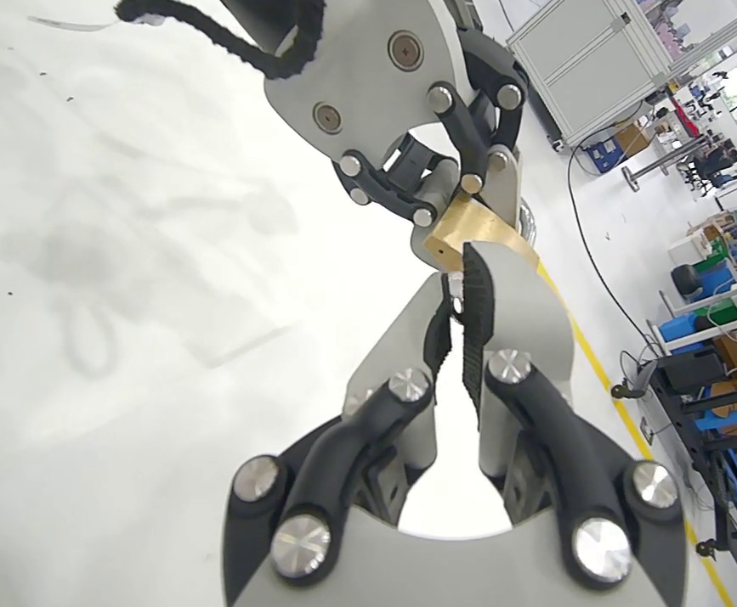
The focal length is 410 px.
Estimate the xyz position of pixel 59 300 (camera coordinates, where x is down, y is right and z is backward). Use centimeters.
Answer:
(-0.2, -17.4, -25.2)

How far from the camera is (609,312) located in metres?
2.341

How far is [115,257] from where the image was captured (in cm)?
27.6

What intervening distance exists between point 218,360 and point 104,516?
101 millimetres

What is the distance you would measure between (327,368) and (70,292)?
6.69 inches

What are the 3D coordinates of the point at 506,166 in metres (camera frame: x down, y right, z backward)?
(-0.053, 0.053, -0.146)

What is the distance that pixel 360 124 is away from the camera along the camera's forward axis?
5.70 inches

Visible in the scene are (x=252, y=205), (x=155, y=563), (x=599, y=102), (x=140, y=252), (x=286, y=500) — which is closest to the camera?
(x=286, y=500)

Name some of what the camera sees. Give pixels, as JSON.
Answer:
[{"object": "lock", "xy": [478, 237]}, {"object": "key", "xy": [454, 280]}]

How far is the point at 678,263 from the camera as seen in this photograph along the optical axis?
12.202ft

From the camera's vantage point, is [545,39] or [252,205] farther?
[545,39]

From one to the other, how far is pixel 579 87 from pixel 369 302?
3.136m

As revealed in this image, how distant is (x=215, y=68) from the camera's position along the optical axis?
0.371 m

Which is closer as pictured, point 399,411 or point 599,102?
point 399,411

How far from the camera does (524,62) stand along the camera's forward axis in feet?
9.345

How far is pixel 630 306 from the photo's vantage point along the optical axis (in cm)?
255.8

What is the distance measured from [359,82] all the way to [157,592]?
265mm

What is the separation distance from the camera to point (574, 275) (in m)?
2.239
